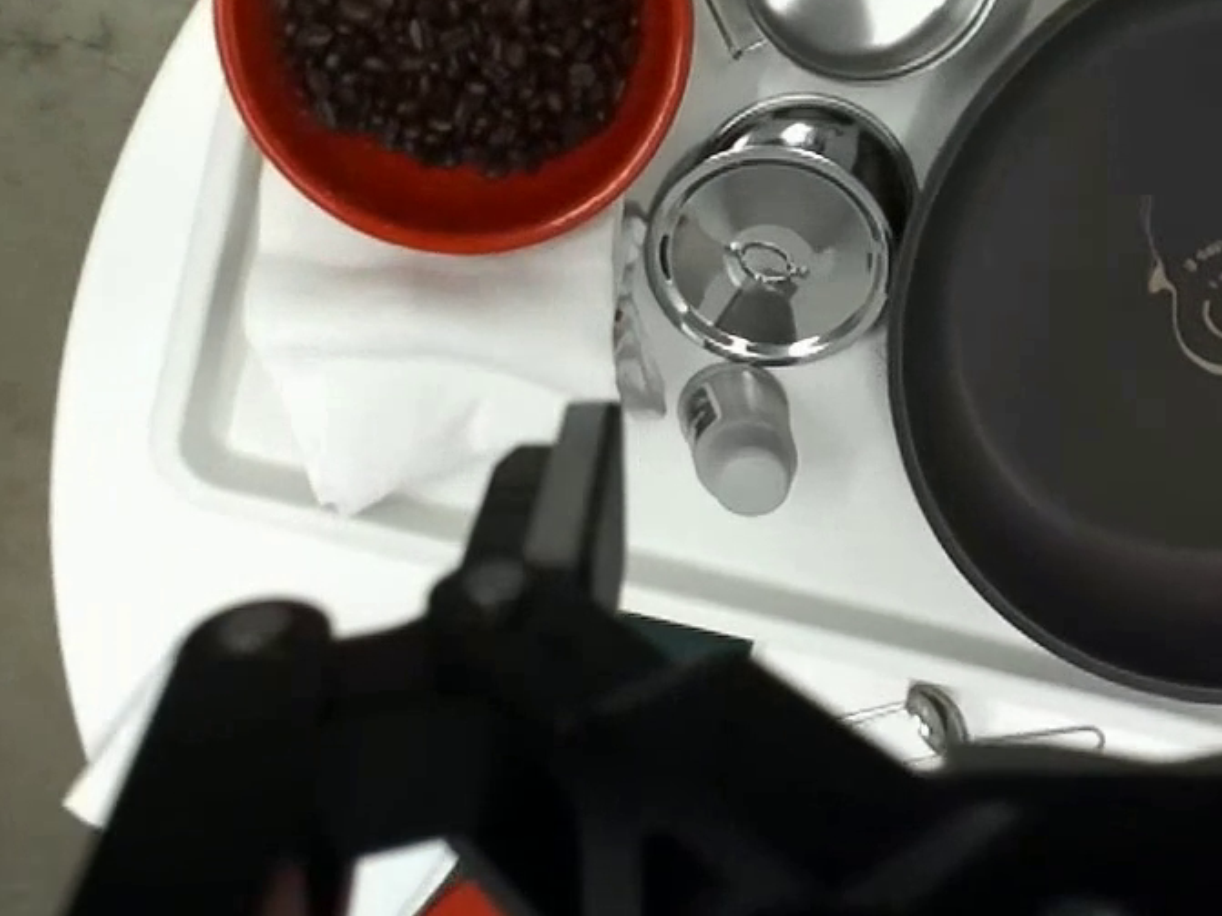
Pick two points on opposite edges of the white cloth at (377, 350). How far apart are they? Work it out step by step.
Real size: about 13.7 cm
Opposite edges: (247, 338), (613, 374)
Size in the image = sqrt((613 - 247)^2 + (374 - 338)^2) = 368 px
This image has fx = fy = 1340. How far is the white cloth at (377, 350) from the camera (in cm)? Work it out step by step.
Distance = focal length * real size / size in the image = 1340 * 13.7 / 368 = 49.9 cm
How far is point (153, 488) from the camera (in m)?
0.550
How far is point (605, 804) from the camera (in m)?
0.097
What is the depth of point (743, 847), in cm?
8.3
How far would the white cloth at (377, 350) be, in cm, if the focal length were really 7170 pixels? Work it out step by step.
Distance = focal length * real size / size in the image = 7170 * 13.7 / 368 = 266.9 cm
